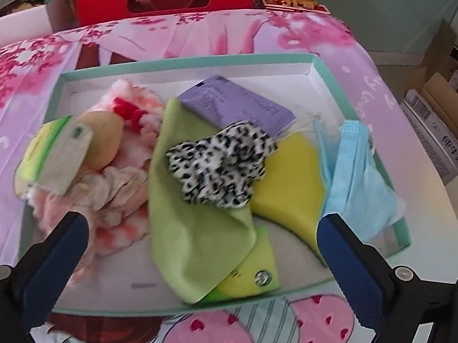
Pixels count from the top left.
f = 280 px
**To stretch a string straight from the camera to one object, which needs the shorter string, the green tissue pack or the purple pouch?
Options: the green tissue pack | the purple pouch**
the green tissue pack

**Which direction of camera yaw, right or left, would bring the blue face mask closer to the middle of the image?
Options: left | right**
right

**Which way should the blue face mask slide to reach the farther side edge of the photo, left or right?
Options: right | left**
left

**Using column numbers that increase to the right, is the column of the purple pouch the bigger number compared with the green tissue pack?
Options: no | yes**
yes

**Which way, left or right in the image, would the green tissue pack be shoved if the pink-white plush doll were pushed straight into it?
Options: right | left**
left

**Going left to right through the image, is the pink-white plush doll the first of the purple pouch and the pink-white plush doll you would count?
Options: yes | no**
yes

